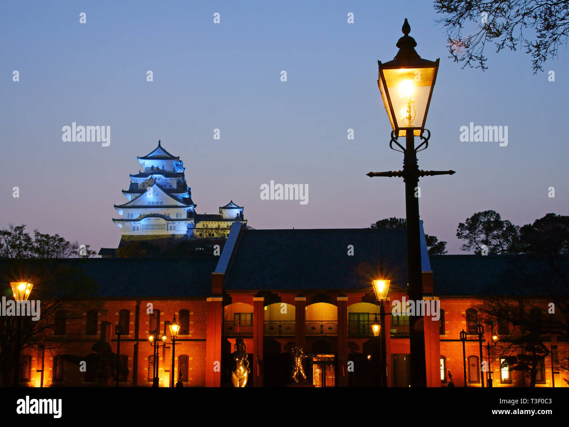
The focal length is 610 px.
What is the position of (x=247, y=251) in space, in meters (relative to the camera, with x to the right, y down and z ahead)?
(-2.96, 3.02, 48.91)

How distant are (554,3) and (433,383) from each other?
3417cm

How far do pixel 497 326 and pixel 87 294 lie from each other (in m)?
29.3

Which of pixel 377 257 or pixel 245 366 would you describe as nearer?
pixel 245 366

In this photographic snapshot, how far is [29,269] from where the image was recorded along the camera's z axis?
4046 centimetres

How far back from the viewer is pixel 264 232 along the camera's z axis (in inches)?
2010

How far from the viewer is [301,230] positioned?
5103cm

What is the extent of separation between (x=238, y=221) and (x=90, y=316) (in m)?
13.7

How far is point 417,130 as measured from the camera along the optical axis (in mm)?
7024

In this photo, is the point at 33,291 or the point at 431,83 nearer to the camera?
the point at 431,83

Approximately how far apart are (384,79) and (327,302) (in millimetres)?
37846

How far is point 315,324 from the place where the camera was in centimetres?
4425

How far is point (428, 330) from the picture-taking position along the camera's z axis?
135 feet

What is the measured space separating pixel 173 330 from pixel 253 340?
8269 mm

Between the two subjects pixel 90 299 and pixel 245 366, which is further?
pixel 90 299

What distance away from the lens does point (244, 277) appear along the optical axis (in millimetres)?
45561

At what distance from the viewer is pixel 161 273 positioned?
1922 inches

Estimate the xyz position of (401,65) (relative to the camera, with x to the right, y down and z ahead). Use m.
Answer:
(1.34, -1.68, 6.95)

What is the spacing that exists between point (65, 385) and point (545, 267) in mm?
36590

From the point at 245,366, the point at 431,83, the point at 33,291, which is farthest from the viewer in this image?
the point at 33,291

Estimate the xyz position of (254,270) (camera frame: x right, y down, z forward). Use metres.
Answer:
(-2.27, 4.33, 46.47)

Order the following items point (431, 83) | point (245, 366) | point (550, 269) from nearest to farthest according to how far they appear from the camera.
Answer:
1. point (431, 83)
2. point (245, 366)
3. point (550, 269)

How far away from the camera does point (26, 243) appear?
135 ft
